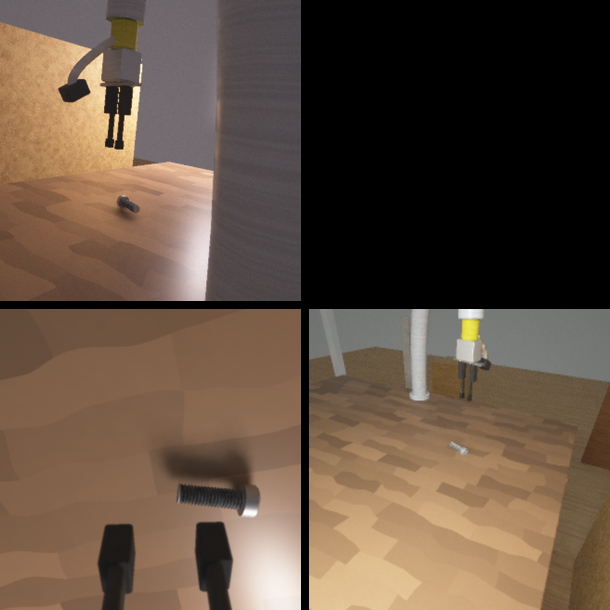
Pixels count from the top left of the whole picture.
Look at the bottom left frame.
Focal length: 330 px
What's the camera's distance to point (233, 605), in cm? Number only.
33.0
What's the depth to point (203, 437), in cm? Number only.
23.3
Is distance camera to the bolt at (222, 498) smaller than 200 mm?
no
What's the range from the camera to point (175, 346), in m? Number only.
0.202
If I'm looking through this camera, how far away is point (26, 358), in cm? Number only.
21.1
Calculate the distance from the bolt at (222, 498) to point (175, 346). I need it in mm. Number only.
112
